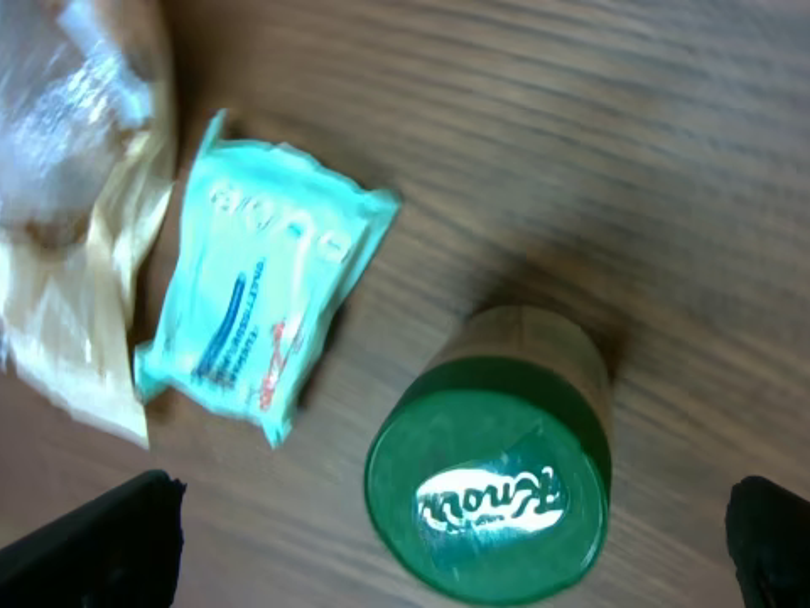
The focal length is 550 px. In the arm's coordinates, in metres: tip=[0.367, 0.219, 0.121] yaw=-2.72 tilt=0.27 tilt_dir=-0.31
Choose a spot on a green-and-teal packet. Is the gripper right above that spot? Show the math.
Green-and-teal packet: at (282, 225)
Going straight down, the gripper lands at: (497, 416)
Error right in the image ≈ -0.093 m
Error up in the image ≈ 0.035 m
Image right, in the arm's axes = (cos(yaw), sin(yaw)) = (cos(-2.72), sin(-2.72)) = (-0.912, -0.409)
Image up, in the arm's axes = (-sin(yaw), cos(yaw)) = (0.409, -0.912)
Move = error right · image right + error up · image up = -0.093 · (-0.912, -0.409) + 0.035 · (0.409, -0.912) = (0.099, 0.006) m
Target = tip + move = (0.367, 0.219) + (0.099, 0.006) = (0.466, 0.225) m
Distance to move = √(0.099² + 0.006²) = 0.099 m
Lined up (within 0.02 m)? 0.099 ≥ 0.02, so no
